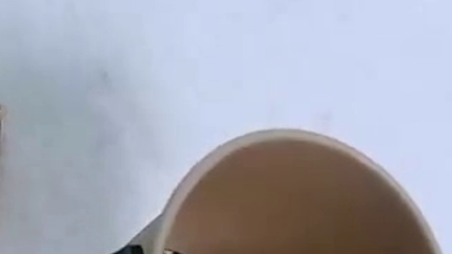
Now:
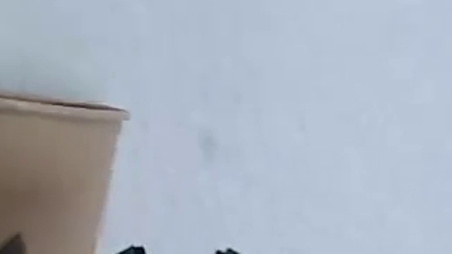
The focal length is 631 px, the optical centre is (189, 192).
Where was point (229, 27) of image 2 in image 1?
[102, 8]
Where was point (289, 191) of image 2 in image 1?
[180, 161]
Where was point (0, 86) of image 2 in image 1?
out of view
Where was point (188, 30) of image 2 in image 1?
[63, 15]
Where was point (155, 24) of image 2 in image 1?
[29, 14]
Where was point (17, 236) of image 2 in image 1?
out of view
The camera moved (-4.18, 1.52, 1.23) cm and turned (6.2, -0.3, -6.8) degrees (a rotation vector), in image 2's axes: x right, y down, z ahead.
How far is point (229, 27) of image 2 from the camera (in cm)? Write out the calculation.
Match in image 1: (102, 8)
Lens distortion: small
Corrected for the turn = (102, 8) rotated by (-6.2, 0.3, 6.8) degrees = (125, 72)
Shift in x = 125 - 229 = -104 px
Pixels from centre = 125 - 189 = -64 px
Depth = (focal length * move right - pixels from centre * move ahead) / shift = (631 * (-4.18) - (-64) * 1.23) / (-104) = (-2637.58 - (-78.72)) / (-104) = -2558.86 / (-104) = 24.6 cm
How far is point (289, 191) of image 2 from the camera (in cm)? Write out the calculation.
Match in image 1: (180, 161)
Lens distortion: small
Corrected for the turn = (180, 161) rotated by (-6.2, 0.3, 6.8) degrees = (183, 229)
Shift in x = 183 - 289 = -106 px
Pixels from centre = 183 - 189 = -6 px
Depth = (focal length * move right - pixels from centre * move ahead) / shift = (631 * (-4.18) - (-6) * 1.23) / (-106) = (-2637.58 - (-7.38)) / (-106) = -2630.2 / (-106) = 24.8 cm
